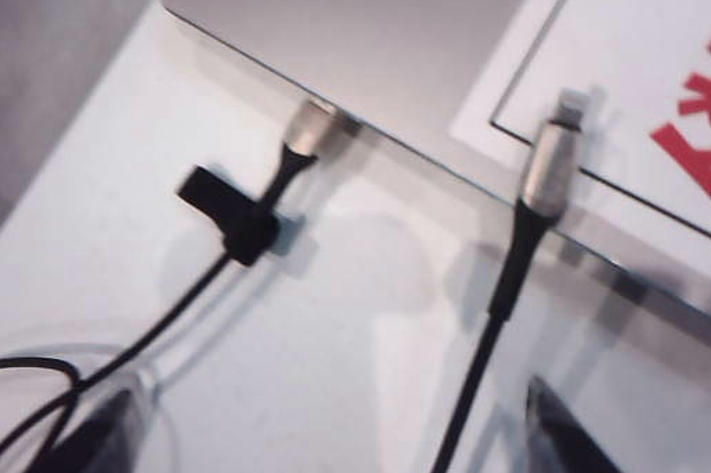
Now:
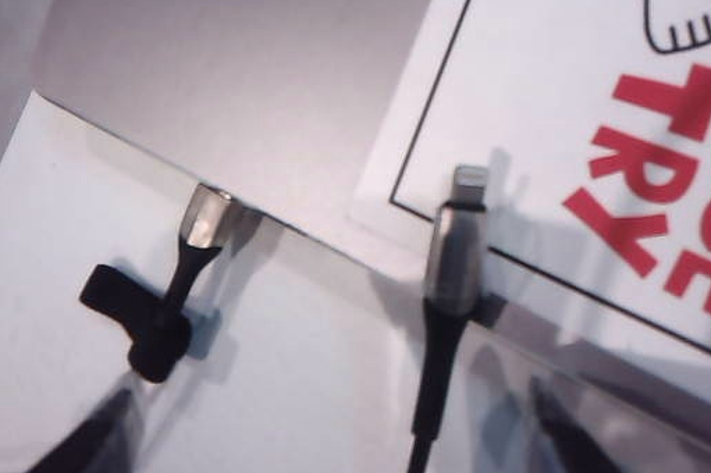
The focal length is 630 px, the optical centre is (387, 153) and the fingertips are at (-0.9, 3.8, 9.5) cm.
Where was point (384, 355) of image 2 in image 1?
[456, 264]
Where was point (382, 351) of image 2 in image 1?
[454, 261]
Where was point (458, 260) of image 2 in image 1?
[553, 169]
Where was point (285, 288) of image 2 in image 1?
[369, 202]
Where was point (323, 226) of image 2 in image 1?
[424, 139]
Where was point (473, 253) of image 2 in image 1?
[566, 166]
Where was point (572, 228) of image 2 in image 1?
[655, 156]
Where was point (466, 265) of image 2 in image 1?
[559, 174]
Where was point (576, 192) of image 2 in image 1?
[663, 126]
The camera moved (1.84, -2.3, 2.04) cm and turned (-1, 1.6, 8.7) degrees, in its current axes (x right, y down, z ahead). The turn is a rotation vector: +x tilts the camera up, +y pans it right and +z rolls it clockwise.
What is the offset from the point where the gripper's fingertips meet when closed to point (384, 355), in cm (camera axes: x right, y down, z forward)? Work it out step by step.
In image 1: (456, 264)
Lens distortion: small
With the camera's turn undone = (456, 264) rotated by (1, -1.6, -8.7) degrees = (453, 242)
Shift in y = 242 − 355 = -113 px
Pixels from centre = 242 − 153 = 89 px
Depth = (focal length × move down − pixels from centre × move ahead) ÷ shift = (630 × (-2.3) − 89 × 2.04) ÷ (-113) = (-1449 − 181.56) ÷ (-113) = -1630.56 ÷ (-113) = 14.4 cm
Right of the camera = (x − centre x) × depth ÷ focal length = (384 − 387) × 14.4 ÷ 630 = -0.1 cm
Down from the camera = (y − centre y) × depth ÷ focal length = (355 − 153) × 14.4 ÷ 630 = 4.6 cm
Offset = (right, down, depth) − fingertips = (-0.1, 4.6, 14.4) − (-0.9, 3.8, 9.5) = (0.8, 0.8, 4.9) cm
Between the fingers? no
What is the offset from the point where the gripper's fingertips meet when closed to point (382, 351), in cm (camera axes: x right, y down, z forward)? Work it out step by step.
In image 1: (454, 261)
Lens distortion: small
With the camera's turn undone = (454, 261) rotated by (1, -1.6, -8.7) degrees = (451, 239)
Shift in y = 239 − 351 = -112 px
Pixels from centre = 239 − 153 = 86 px
Depth = (focal length × move down − pixels from centre × move ahead) ÷ shift = (630 × (-2.3) − 86 × 2.04) ÷ (-112) = (-1449 − 175.44) ÷ (-112) = -1624.44 ÷ (-112) = 14.5 cm
Right of the camera = (x − centre x) × depth ÷ focal length = (382 − 387) × 14.5 ÷ 630 = -0.1 cm
Down from the camera = (y − centre y) × depth ÷ focal length = (351 − 153) × 14.5 ÷ 630 = 4.6 cm
Offset = (right, down, depth) − fingertips = (-0.1, 4.6, 14.5) − (-0.9, 3.8, 9.5) = (0.8, 0.8, 5.0) cm
Between the fingers? no
